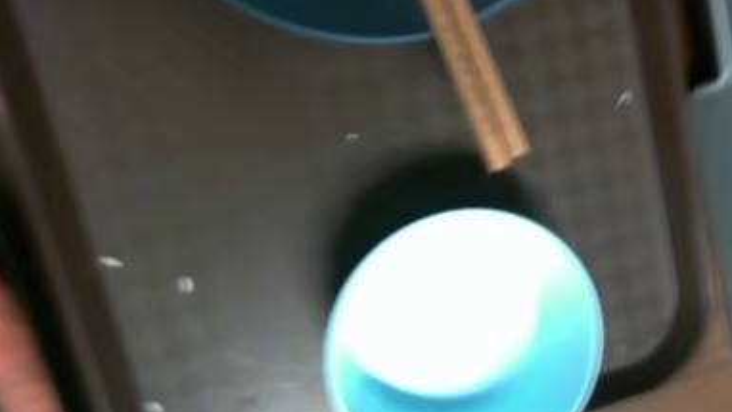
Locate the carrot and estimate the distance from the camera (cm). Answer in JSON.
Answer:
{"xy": [6, 380], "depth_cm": 25.9}

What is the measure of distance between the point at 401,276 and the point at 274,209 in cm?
6.6

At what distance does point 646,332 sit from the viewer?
31.8cm

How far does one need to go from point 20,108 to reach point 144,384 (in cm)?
12.8

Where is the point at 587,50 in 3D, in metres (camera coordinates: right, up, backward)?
(0.110, 0.077, -0.304)

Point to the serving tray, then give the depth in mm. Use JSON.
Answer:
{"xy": [198, 190], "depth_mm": 286}

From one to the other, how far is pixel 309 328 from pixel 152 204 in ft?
0.293

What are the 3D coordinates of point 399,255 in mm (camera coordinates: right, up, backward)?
(15, -22, -274)

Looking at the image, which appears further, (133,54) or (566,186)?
(566,186)

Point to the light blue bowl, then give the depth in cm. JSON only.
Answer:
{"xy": [462, 343], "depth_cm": 30.2}

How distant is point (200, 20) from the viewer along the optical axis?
28.2cm

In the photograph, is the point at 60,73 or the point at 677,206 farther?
the point at 677,206

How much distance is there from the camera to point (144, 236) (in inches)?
11.21

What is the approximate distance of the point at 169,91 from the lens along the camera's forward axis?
28.2cm

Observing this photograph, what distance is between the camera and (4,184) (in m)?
0.275

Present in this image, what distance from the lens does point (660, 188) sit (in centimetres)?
31.3

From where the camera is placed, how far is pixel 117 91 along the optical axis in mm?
280

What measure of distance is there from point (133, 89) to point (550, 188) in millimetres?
197

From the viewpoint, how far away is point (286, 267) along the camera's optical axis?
0.293m
